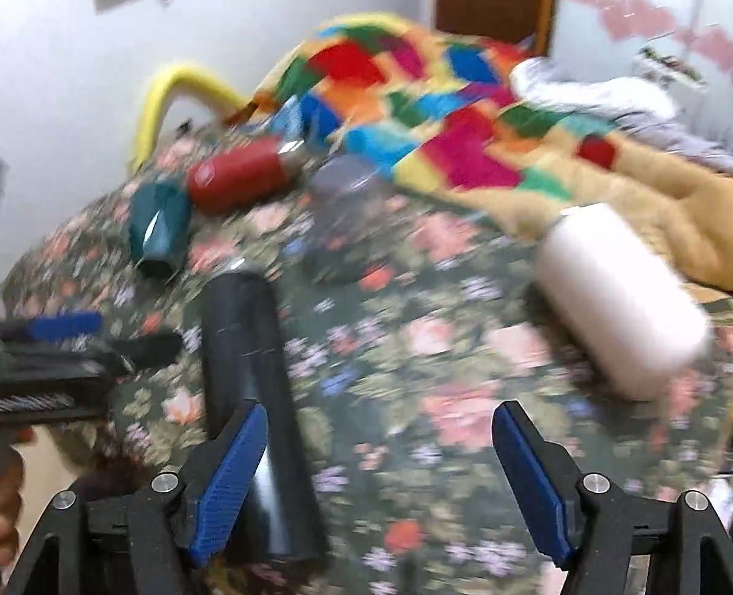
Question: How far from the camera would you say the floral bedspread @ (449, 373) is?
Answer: 0.251 m

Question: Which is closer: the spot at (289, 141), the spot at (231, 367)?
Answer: the spot at (231, 367)

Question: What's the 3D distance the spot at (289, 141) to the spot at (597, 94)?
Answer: 0.756 m

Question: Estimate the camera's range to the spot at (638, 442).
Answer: 0.202 m

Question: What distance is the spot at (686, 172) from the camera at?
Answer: 0.418 m

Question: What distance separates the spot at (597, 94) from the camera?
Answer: 0.668 m

